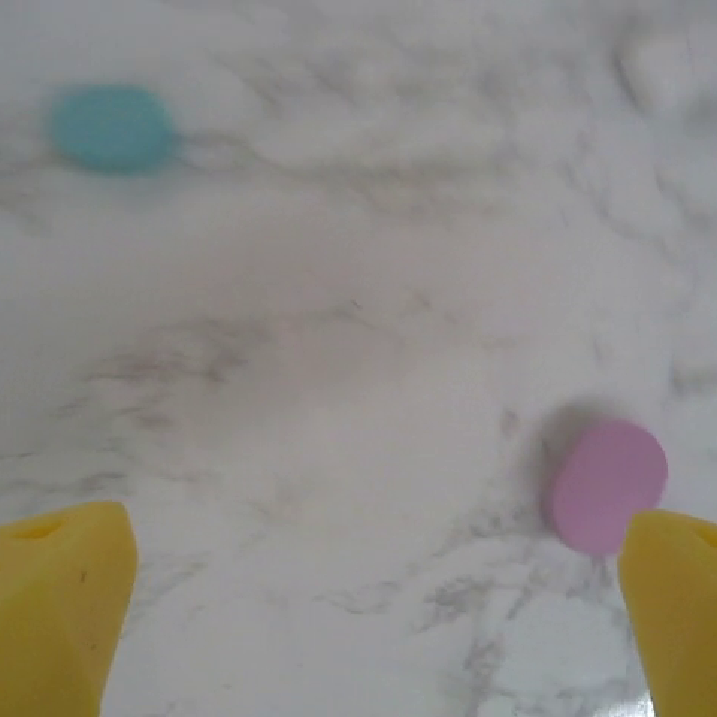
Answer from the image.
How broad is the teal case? 6 cm
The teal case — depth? 28 cm
